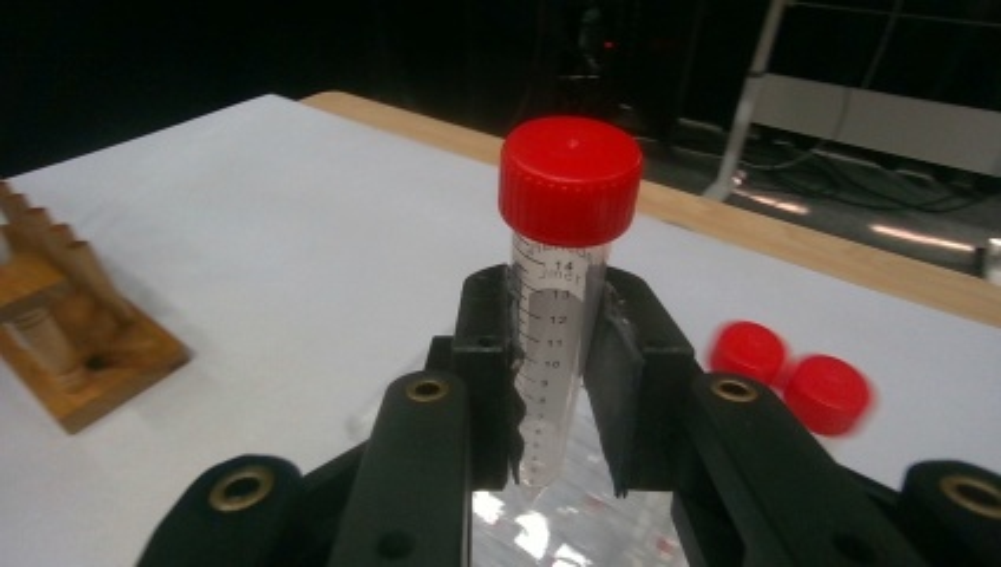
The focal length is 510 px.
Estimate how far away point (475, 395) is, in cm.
7.8
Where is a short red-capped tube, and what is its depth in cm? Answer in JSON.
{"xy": [749, 348], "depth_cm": 14.7}
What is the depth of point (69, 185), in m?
0.48
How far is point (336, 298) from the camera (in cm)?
35.9
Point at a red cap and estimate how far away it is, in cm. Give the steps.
Pixel: (572, 159)
Endpoints: (501, 173), (637, 190)
Apparent size = sqrt((637 - 501)^2 + (190 - 173)^2) = 137 px
Real size ≈ 1.8 cm
Distance = focal length * real size / apparent size = 510 * 1.8 / 137 = 6.7 cm
